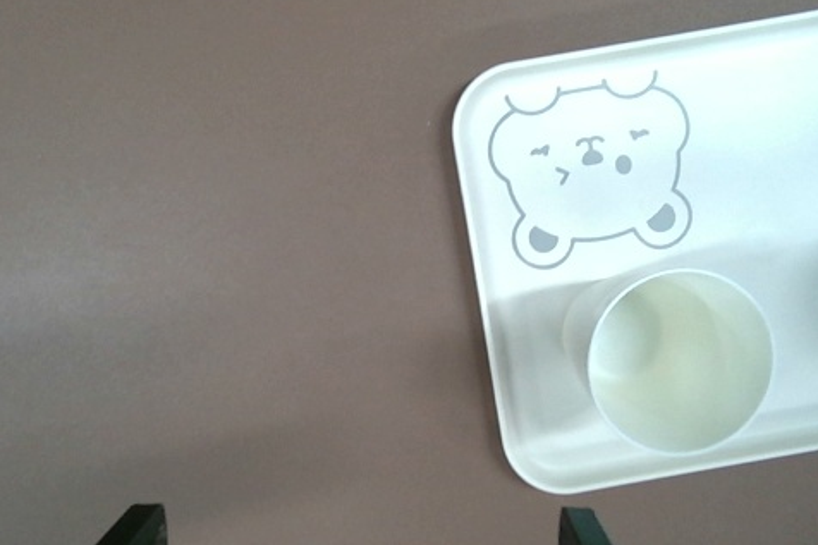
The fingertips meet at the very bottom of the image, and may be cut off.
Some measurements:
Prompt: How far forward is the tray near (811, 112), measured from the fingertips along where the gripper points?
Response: 0.187 m

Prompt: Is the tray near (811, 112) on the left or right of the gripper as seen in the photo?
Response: right

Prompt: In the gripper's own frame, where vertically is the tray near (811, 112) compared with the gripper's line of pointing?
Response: 0.138 m up

